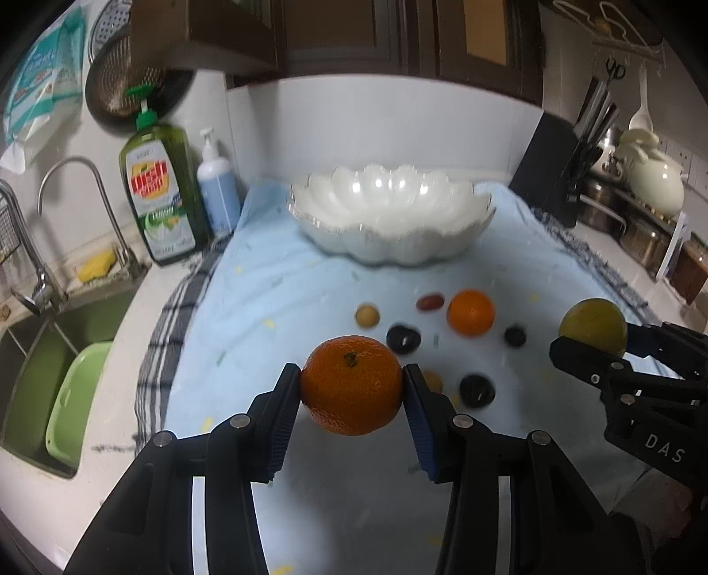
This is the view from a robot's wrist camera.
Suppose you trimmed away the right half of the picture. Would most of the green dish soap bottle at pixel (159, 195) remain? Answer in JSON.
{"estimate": "yes"}
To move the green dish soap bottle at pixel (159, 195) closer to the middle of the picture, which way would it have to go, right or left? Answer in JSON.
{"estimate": "right"}
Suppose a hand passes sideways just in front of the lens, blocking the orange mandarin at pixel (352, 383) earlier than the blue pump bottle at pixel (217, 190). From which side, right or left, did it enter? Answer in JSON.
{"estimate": "right"}
